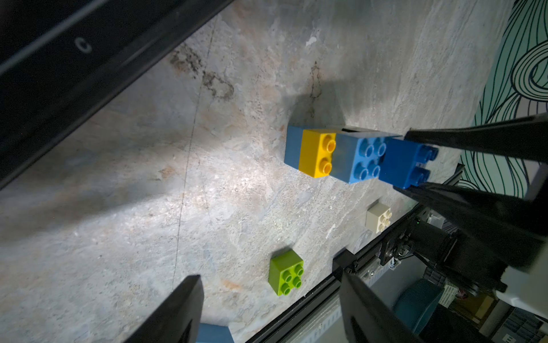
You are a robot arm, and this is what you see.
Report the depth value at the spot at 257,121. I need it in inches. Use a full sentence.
Along the camera's viewing axis, the spot at 257,121 is 5.8 inches out.
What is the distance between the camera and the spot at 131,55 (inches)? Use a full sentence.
From the viewpoint of this photo, the spot at 131,55 is 2.6 inches away.
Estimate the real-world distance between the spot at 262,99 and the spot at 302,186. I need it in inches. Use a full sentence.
The spot at 262,99 and the spot at 302,186 sit about 3.6 inches from each other.
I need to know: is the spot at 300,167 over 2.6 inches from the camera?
yes
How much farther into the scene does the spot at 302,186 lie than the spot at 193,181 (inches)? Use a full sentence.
Seen from the camera, the spot at 302,186 lies further off than the spot at 193,181 by about 2.5 inches.
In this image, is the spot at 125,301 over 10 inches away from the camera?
no
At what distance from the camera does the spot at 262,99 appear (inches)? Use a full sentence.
The spot at 262,99 sits 5.7 inches from the camera.
